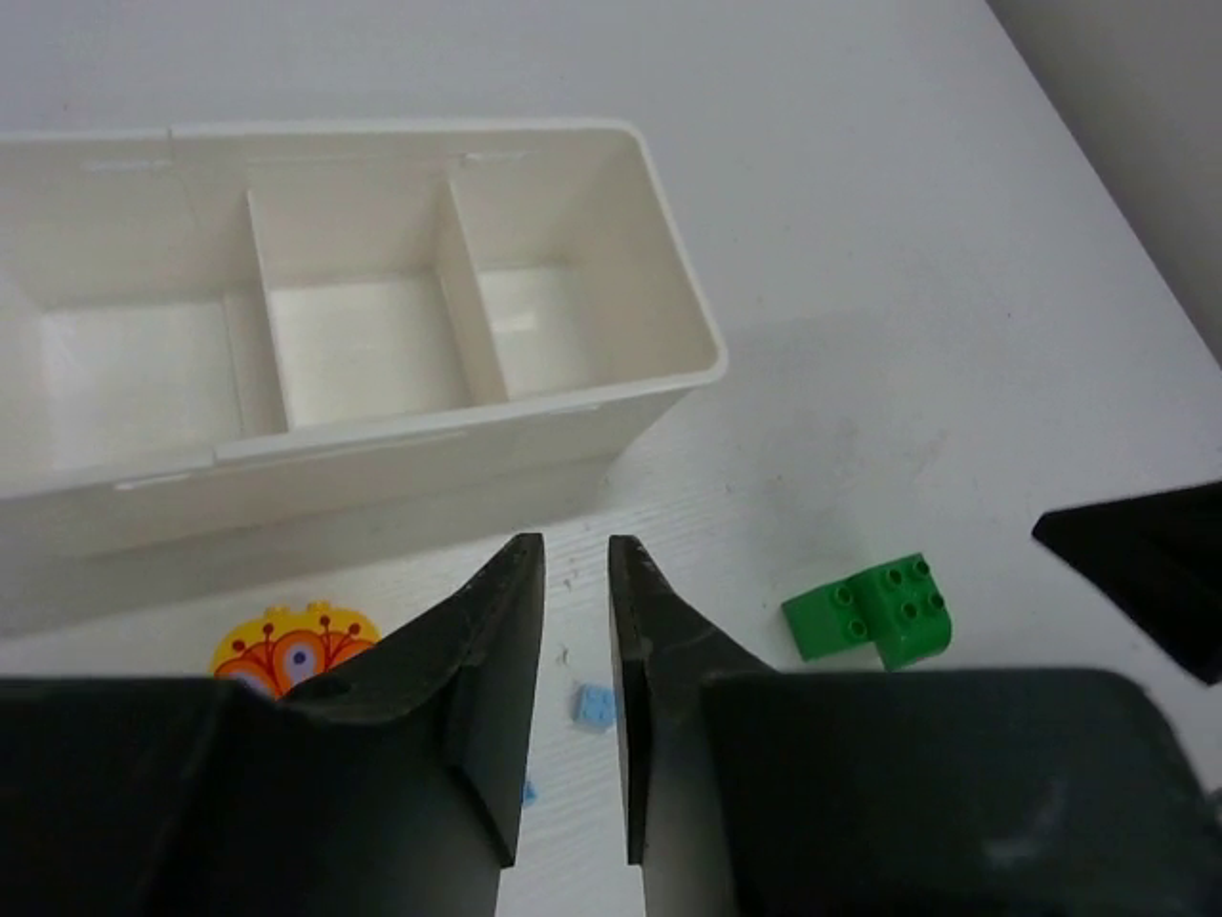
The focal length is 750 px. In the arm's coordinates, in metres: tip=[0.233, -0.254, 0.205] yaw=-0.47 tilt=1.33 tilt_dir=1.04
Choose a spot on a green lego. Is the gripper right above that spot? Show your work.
Green lego: pixel (892, 606)
Spot straight below the gripper: (477, 694)
Offset right in the picture ≈ 0.176 m
Offset up in the picture ≈ 0.037 m
Picture right, in the arm's axes = (cos(yaw), sin(yaw)) = (cos(-0.47), sin(-0.47)) = (0.892, -0.453)
Picture up, in the arm's axes = (-sin(yaw), cos(yaw)) = (0.453, 0.892)
Move = offset right × picture right + offset up × picture up = 0.176 × (0.892, -0.453) + 0.037 × (0.453, 0.892) = (0.174, -0.047) m
New position = tip + move = (0.233, -0.254) + (0.174, -0.047) = (0.407, -0.301) m
Length of the move = √(0.174² + (-0.047)²) = 0.180 m
Lined up (within 0.02 m)? 0.180 ≥ 0.02, so no
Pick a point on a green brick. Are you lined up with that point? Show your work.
Green brick: pixel (825, 619)
Spot straight below the gripper: (477, 694)
Offset right in the picture ≈ 0.157 m
Offset up in the picture ≈ 0.036 m
Picture right, in the arm's axes = (cos(yaw), sin(yaw)) = (cos(-0.47), sin(-0.47)) = (0.892, -0.453)
Picture up, in the arm's axes = (-sin(yaw), cos(yaw)) = (0.453, 0.892)
Move = offset right × picture right + offset up × picture up = 0.157 × (0.892, -0.453) + 0.036 × (0.453, 0.892) = (0.156, -0.039) m
New position = tip + move = (0.233, -0.254) + (0.156, -0.039) = (0.389, -0.293) m
Length of the move = √(0.156² + (-0.039)²) = 0.161 m
Lined up (within 0.02 m)? 0.161 ≥ 0.02, so no
